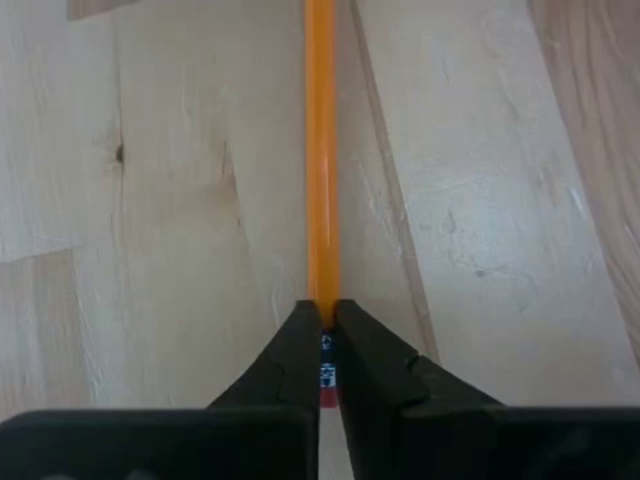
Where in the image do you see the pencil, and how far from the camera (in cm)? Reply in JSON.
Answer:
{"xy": [320, 159], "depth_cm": 9.8}

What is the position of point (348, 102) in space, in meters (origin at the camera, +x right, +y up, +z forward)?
(0.006, 0.031, 0.099)

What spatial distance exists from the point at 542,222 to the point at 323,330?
0.052 m

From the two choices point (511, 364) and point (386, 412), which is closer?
point (386, 412)

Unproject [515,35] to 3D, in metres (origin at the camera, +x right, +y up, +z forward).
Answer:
(0.043, 0.045, 0.100)

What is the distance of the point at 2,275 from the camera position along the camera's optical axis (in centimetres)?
9.9

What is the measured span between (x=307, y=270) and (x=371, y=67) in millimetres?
48

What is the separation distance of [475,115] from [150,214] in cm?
7.7

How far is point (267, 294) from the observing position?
9.6cm

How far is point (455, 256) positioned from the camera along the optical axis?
0.096 meters

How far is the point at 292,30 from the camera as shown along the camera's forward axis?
102mm

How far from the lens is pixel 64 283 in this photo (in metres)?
0.099

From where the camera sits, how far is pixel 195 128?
0.100 meters

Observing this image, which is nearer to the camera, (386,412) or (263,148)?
(386,412)

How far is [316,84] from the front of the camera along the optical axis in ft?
0.325

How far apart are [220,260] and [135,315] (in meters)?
0.024

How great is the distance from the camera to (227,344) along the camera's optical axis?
0.314 feet
